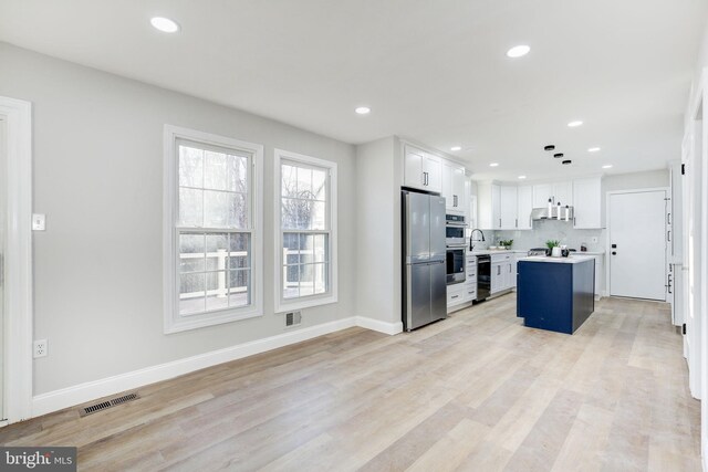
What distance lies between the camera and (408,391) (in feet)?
8.88

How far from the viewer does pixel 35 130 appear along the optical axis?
2367 mm

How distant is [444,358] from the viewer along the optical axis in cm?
344

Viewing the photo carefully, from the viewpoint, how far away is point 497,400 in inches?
101

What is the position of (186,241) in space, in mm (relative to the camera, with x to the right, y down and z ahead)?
(-1556, 51, 3123)

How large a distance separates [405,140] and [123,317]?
3.65 meters

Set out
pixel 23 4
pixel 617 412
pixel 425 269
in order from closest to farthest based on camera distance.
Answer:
pixel 23 4 < pixel 617 412 < pixel 425 269

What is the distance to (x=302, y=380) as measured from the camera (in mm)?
2904

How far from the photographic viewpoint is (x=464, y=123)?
3828 mm

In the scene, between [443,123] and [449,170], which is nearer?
[443,123]

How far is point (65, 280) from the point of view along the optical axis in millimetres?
2471

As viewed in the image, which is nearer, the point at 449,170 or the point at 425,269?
the point at 425,269

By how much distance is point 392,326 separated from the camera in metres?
4.29

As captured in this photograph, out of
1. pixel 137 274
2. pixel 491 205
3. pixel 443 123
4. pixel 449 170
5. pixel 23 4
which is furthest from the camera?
pixel 491 205

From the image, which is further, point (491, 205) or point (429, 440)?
point (491, 205)

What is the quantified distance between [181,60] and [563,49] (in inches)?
106

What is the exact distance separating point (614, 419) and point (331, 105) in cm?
338

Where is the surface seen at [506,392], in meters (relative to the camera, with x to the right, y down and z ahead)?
(1.21, 1.25, 2.68)

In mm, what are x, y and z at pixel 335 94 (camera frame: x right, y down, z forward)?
(-166, -1289, 3062)

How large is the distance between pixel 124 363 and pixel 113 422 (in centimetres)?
57

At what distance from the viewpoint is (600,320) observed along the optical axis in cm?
498

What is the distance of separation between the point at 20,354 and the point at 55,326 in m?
0.24

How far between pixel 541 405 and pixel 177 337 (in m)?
3.03
